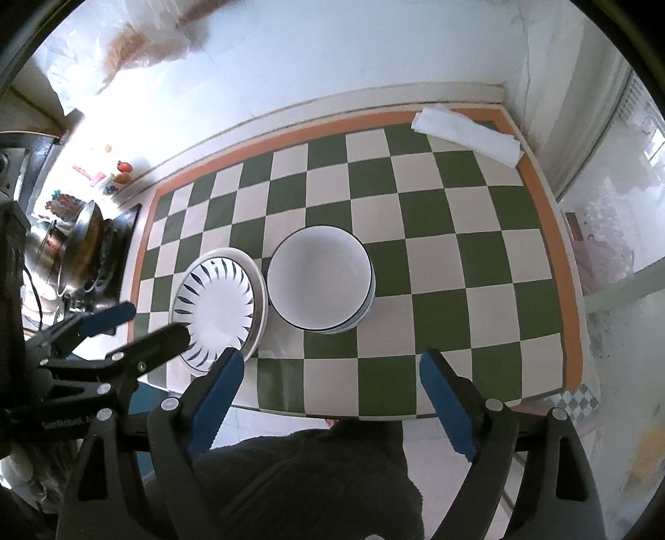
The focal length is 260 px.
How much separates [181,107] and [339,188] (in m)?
0.402

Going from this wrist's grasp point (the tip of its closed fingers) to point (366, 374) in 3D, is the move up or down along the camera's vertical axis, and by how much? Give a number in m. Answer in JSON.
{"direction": "down", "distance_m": 0.084}

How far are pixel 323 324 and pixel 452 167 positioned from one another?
32.1 cm

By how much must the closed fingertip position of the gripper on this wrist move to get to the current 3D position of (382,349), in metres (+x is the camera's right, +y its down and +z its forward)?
(0.063, 0.051, 0.189)

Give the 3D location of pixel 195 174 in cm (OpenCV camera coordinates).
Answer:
(-34.2, -26.5, 53.5)

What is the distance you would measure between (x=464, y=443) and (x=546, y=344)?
0.311 metres

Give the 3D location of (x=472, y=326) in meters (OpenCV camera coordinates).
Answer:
(0.179, 0.058, 0.293)

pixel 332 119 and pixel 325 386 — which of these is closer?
pixel 325 386

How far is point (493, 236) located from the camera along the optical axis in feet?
1.023

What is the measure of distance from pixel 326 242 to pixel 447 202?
0.669 ft

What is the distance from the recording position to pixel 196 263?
392mm

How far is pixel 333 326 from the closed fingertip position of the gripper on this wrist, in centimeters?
12.3

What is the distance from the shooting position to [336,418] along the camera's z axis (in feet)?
1.015

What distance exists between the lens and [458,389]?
0.081 m

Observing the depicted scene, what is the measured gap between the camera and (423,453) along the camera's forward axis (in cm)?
87.1

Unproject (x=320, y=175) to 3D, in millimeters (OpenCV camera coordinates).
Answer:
(-21, -181, 419)

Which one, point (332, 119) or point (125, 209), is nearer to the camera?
point (332, 119)

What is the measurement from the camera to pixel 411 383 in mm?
296

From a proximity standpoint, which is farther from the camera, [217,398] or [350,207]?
[350,207]

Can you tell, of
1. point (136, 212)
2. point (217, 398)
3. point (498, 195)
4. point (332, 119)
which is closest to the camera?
point (217, 398)

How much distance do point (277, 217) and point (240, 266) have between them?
0.116 meters

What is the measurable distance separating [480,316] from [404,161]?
10.65 inches

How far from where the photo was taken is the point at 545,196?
298 millimetres

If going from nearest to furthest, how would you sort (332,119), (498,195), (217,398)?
(217,398), (498,195), (332,119)

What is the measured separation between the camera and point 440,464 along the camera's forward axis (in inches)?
32.86

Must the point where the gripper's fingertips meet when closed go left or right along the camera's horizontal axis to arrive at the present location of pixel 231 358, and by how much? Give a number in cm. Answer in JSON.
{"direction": "left", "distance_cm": 4.5}

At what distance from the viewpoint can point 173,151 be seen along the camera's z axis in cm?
51.4
